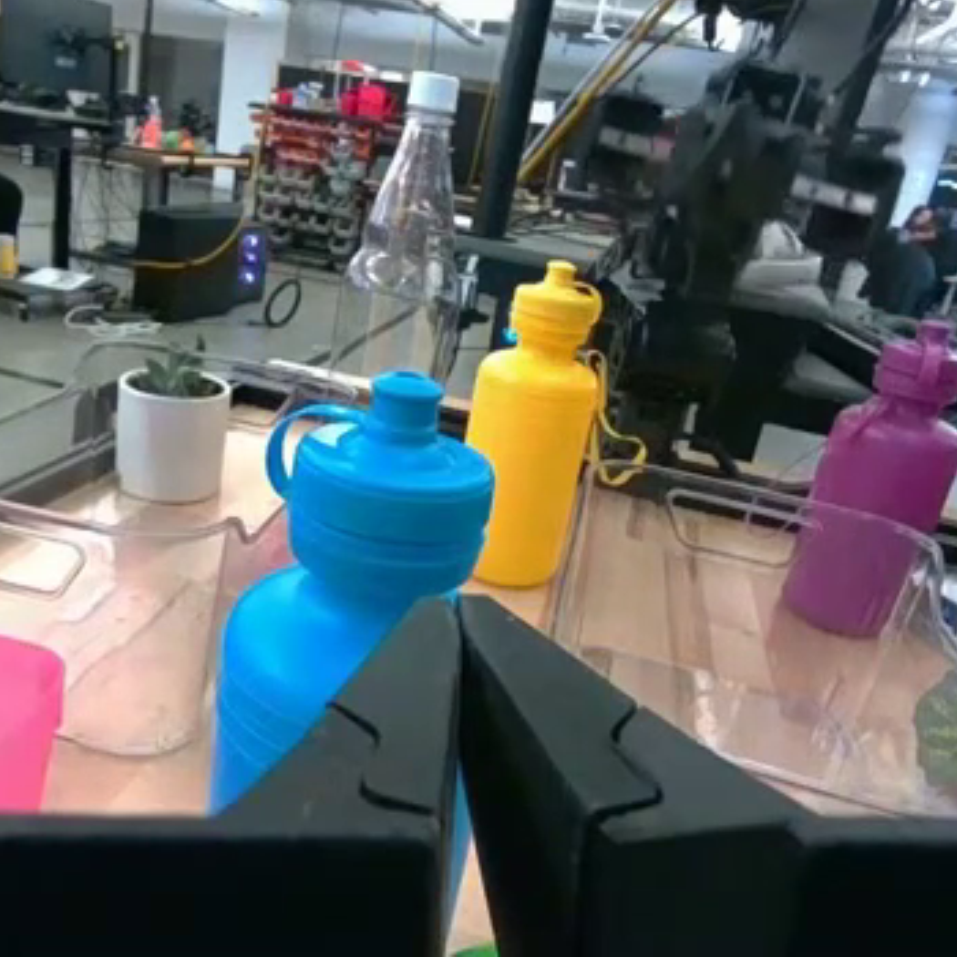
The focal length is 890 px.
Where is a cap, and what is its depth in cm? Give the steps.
Pixel: (925, 370)
Opposite edges: (916, 398), (934, 321)
Size in the image = √((934 − 916)² + (398 − 321)²) = 79 px
Real size ≈ 4.7 cm
Depth = focal length × real size ÷ size in the image = 890 × 4.7 ÷ 79 = 52.9 cm
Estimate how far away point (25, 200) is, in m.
4.79
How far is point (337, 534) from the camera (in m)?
0.19
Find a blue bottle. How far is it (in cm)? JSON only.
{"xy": [384, 490], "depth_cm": 18.4}
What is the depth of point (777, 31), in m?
0.89
